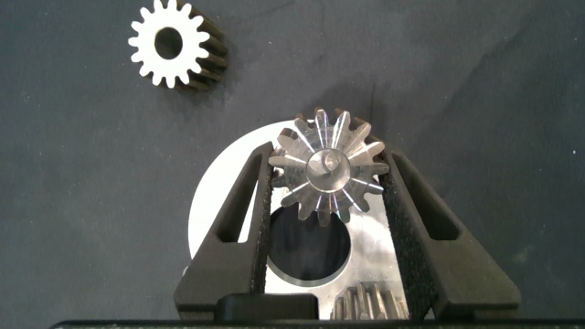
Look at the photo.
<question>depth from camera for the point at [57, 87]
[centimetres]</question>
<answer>18.2</answer>
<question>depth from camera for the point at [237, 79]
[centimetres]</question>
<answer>16.6</answer>
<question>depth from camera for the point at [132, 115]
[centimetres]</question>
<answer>17.7</answer>
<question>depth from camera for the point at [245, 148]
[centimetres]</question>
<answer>16.1</answer>
